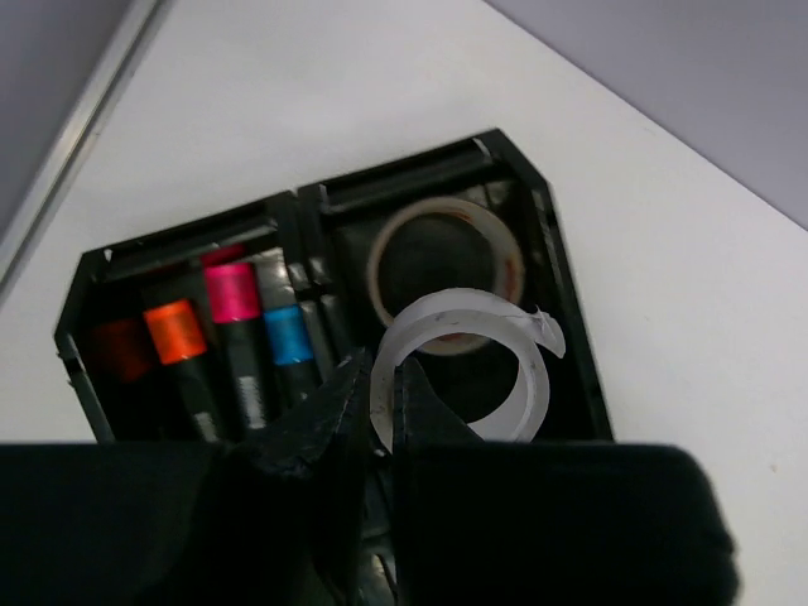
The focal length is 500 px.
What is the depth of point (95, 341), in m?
0.24
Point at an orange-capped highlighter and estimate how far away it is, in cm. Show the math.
Pixel: (178, 337)
Endpoints: (173, 379), (214, 363)
Apparent span = √((214 - 173)² + (379 - 363)²) = 44 px
Real span ≈ 2.4 cm
Distance = focal length × real span / apparent span = 500 × 2.4 / 44 = 27.3 cm
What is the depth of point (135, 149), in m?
0.29
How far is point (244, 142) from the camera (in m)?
0.30
